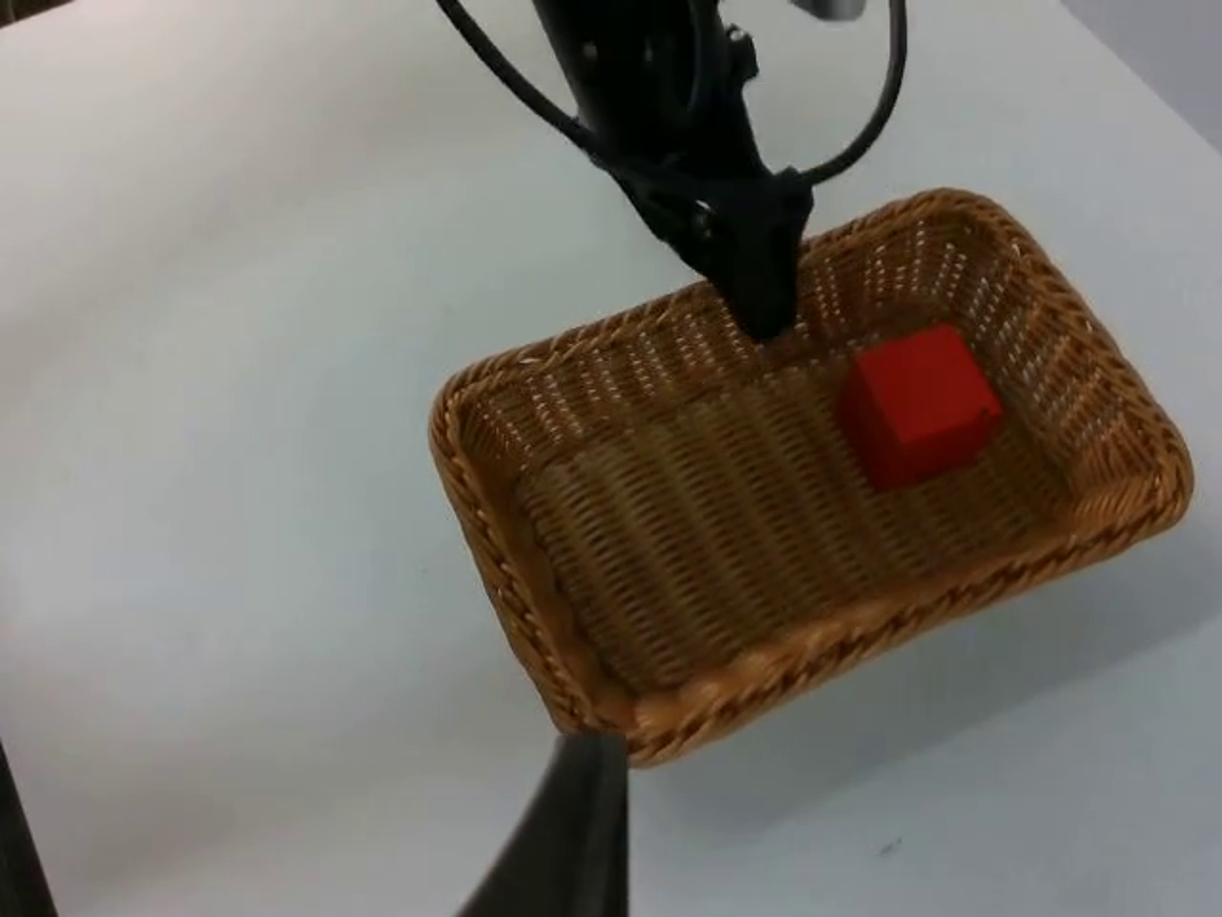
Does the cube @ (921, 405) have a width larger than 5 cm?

yes

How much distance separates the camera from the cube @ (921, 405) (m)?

0.505 m

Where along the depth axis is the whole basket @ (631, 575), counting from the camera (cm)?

52.8 cm

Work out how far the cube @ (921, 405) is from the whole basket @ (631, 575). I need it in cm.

14.8 cm

